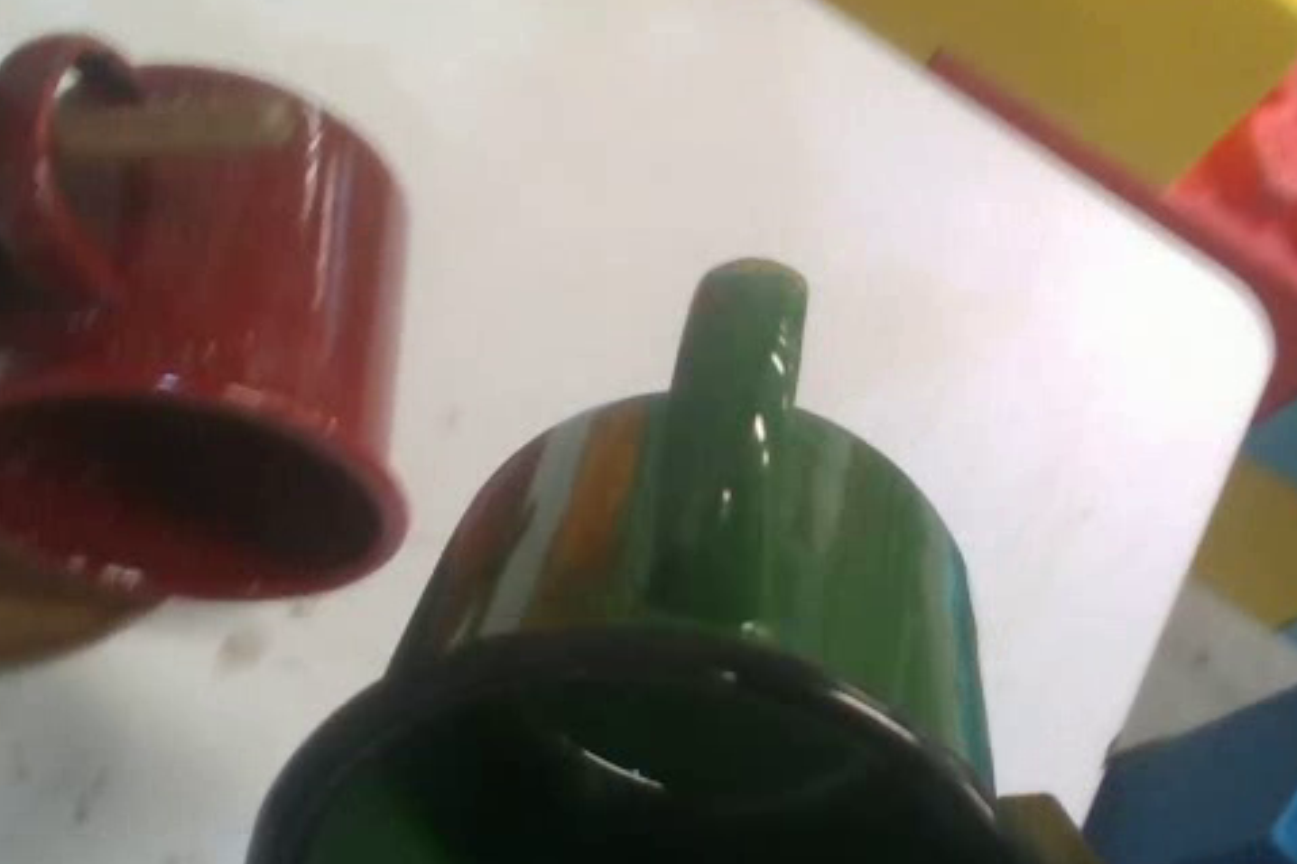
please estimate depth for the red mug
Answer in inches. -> 12.5 inches, roughly.
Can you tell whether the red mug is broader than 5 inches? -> No
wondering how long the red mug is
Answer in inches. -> Looks like 4.7 inches.
